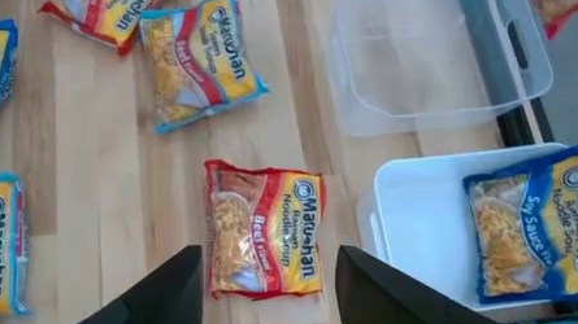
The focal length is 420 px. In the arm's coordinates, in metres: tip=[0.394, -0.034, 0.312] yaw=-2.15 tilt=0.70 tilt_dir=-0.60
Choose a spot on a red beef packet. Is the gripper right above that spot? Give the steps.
Red beef packet: pixel (264, 228)
Where the gripper would land: (235, 322)
Offset right in the picture ≈ 0.027 m
Offset up in the picture ≈ 0.085 m
Picture right, in the arm's axes = (cos(yaw), sin(yaw)) = (cos(-2.15), sin(-2.15)) = (-0.547, -0.837)
Picture up, in the arm's axes = (-sin(yaw), cos(yaw)) = (0.837, -0.547)
Move = offset right * picture right + offset up * picture up = 0.027 * (-0.547, -0.837) + 0.085 * (0.837, -0.547) = (0.056, -0.069) m
Target = tip + move = (0.394, -0.034) + (0.056, -0.069) = (0.450, -0.103) m
Length of the move = sqrt(0.056^2 + (-0.069)^2) = 0.089 m
Lined up (within 0.02 m)? 0.089 >= 0.02, so no
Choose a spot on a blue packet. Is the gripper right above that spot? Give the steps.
Blue packet: pixel (527, 222)
Where the gripper would land: (235, 322)
Offset right in the picture ≈ 0.266 m
Offset up in the picture ≈ 0.084 m
Picture right, in the arm's axes = (cos(yaw), sin(yaw)) = (cos(-2.15), sin(-2.15)) = (-0.547, -0.837)
Picture up, in the arm's axes = (-sin(yaw), cos(yaw)) = (0.837, -0.547)
Move = offset right * picture right + offset up * picture up = 0.266 * (-0.547, -0.837) + 0.084 * (0.837, -0.547) = (-0.075, -0.269) m
Target = tip + move = (0.394, -0.034) + (-0.075, -0.269) = (0.319, -0.303) m
Length of the move = sqrt((-0.075)^2 + (-0.269)^2) = 0.279 m
Lined up (within 0.02 m)? 0.279 >= 0.02, so no
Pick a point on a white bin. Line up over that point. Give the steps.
White bin: pixel (421, 237)
Where the gripper would land: (235, 322)
Offset right in the picture ≈ 0.192 m
Offset up in the picture ≈ 0.083 m
Picture right, in the arm's axes = (cos(yaw), sin(yaw)) = (cos(-2.15), sin(-2.15)) = (-0.547, -0.837)
Picture up, in the arm's axes = (-sin(yaw), cos(yaw)) = (0.837, -0.547)
Move = offset right * picture right + offset up * picture up = 0.192 * (-0.547, -0.837) + 0.083 * (0.837, -0.547) = (-0.036, -0.206) m
Target = tip + move = (0.394, -0.034) + (-0.036, -0.206) = (0.358, -0.240) m
Length of the move = sqrt((-0.036)^2 + (-0.206)^2) = 0.209 m
Lined up already (within 0.02 m)? 0.209 >= 0.02, so no
